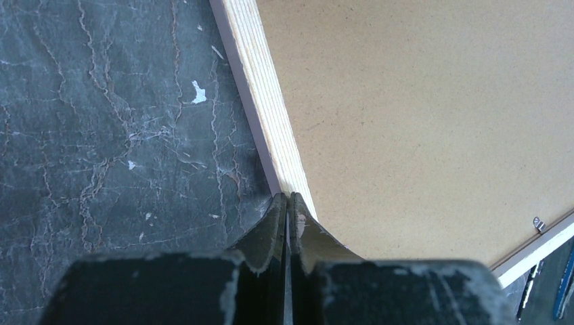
**Question:** Could you work out how far sideways the hand must move to line up with the brown cardboard sheet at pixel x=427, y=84, in centimetres? Answer in JSON. Count left as positive.
**Answer:** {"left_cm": -9.3}

**Question:** What advance is still needed to bring the fingertips level with the brown cardboard sheet, in centimetres? Answer in JSON.
**Answer:** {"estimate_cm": 8.3}

